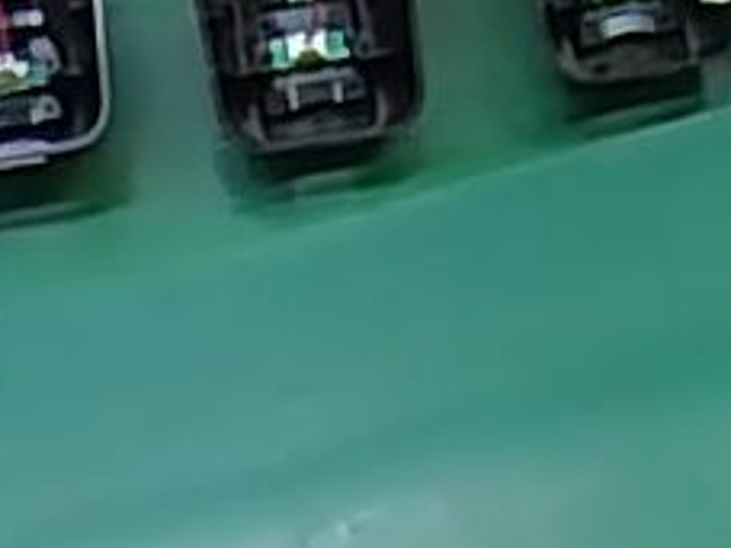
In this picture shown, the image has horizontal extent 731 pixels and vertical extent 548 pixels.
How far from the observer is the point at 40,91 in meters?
0.373

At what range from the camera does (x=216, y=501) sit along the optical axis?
335 millimetres

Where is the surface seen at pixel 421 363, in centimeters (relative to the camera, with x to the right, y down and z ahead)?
(1.1, 1.7, 35.2)

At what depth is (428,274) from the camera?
0.361 meters

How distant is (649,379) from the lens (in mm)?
357

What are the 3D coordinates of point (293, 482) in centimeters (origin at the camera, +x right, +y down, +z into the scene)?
(-1.3, 3.9, 33.7)

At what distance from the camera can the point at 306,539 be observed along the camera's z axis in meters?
0.330

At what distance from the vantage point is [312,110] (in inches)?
15.03

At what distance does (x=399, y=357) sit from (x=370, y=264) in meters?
0.022

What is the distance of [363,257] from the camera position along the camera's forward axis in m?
0.364

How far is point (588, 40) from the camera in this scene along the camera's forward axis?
1.285 ft

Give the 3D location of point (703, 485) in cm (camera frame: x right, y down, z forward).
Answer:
(6.4, 4.0, 34.5)

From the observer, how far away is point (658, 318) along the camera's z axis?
0.362 metres
